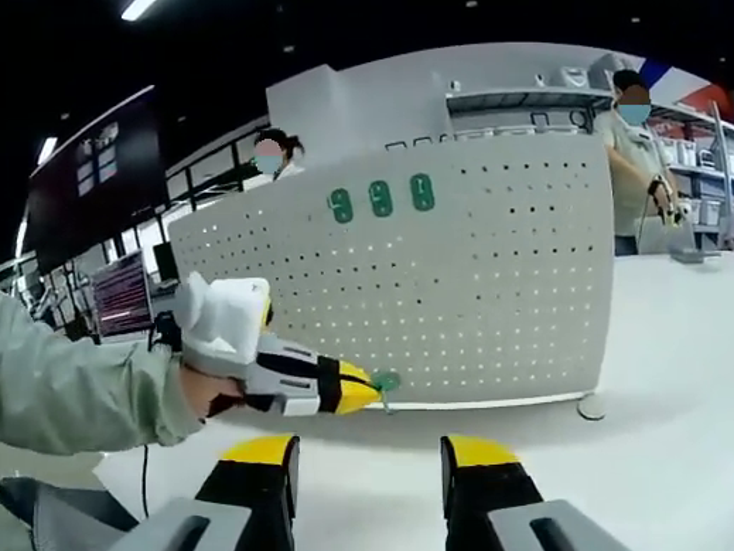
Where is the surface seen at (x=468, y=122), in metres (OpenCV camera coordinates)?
(0.918, -1.404, 2.367)

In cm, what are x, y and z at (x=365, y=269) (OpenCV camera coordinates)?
(-0.2, -0.7, 39.0)

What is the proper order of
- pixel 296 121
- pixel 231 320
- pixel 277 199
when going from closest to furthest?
pixel 231 320 → pixel 277 199 → pixel 296 121

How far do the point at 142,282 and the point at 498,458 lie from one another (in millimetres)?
864

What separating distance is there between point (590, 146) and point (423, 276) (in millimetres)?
277

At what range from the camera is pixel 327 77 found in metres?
2.468

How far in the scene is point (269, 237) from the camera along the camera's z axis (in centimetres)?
41.9

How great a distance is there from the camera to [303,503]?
0.915 feet

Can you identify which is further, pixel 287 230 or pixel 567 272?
pixel 287 230

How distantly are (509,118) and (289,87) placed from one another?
217.0 centimetres

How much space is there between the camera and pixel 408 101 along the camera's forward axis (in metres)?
2.489

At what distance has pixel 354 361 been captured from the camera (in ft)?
1.436

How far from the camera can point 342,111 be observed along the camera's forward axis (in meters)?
2.585

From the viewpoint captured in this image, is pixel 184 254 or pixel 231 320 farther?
pixel 184 254

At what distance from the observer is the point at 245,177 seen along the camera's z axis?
147.44 inches

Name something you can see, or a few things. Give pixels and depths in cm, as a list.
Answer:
- white perforated mounting plate [463,282]: 35.7 cm
- green hook [386,380]: 28.2 cm

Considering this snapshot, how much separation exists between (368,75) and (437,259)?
2917 mm

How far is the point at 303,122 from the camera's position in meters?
2.644
